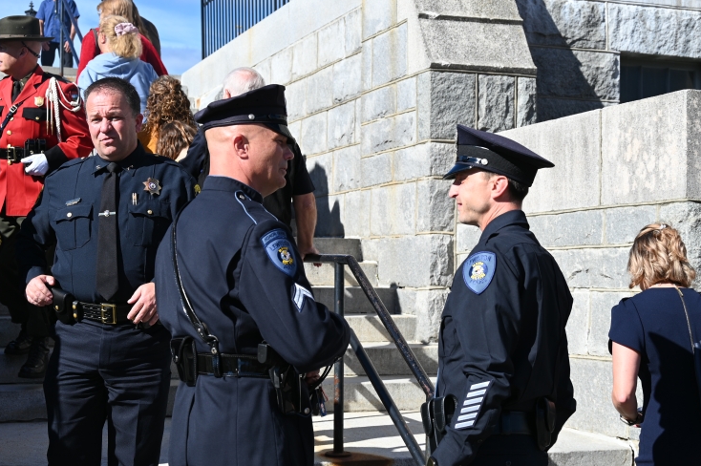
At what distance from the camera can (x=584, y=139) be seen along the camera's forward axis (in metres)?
5.85

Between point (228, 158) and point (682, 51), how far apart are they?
6.22 meters

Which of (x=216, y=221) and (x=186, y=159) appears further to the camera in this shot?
(x=186, y=159)

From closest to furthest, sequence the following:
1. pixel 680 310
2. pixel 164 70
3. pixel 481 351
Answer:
pixel 481 351 → pixel 680 310 → pixel 164 70

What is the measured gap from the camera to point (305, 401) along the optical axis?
2.81 metres

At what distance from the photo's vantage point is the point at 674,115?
5103mm

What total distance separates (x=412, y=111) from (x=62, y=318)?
3815 millimetres

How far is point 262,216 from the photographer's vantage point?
9.01 ft

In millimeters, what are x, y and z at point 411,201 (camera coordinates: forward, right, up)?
(7163, 435, 223)

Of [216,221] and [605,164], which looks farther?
[605,164]

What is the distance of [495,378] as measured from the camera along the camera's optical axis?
2705 millimetres

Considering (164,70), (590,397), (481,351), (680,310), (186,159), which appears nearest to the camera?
(481,351)

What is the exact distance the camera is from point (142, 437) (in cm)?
379

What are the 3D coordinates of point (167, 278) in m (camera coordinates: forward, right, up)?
(2.92, -0.53, -0.13)

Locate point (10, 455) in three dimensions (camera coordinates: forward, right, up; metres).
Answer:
(4.77, -1.61, -1.05)

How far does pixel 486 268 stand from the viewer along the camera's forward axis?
111 inches

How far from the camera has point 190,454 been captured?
110 inches

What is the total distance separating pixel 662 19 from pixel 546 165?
217 inches

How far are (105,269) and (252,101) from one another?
1260 millimetres

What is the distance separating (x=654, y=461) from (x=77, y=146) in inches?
131

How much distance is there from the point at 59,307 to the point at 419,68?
3.82 metres

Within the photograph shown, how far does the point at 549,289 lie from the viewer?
2.89 meters
